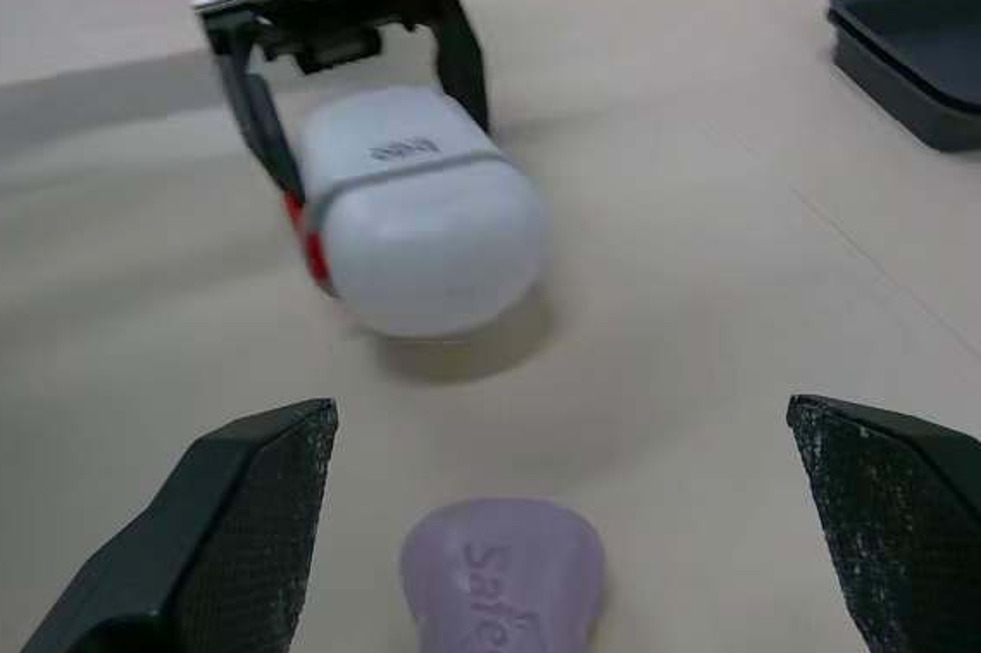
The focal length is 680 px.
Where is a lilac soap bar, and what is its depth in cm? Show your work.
Pixel: (504, 574)
Edge pixels: (419, 642), (588, 640)
Span in pixels = √((588 − 419)² + (642 − 640)²) = 169 px
True span ≈ 3.6 cm
Depth = focal length × true span / span in pixels = 680 × 3.6 / 169 = 14.5 cm
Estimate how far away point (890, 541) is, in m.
0.077
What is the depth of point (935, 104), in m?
0.285
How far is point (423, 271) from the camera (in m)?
0.188
